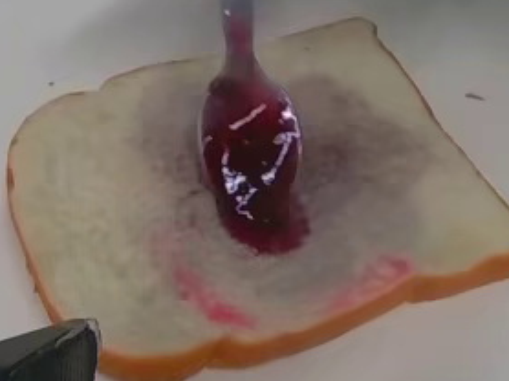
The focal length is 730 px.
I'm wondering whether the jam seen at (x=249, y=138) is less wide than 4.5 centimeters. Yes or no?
yes

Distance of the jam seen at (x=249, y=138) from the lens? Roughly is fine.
around 19 centimeters

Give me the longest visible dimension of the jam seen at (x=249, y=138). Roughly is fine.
around 5 centimeters

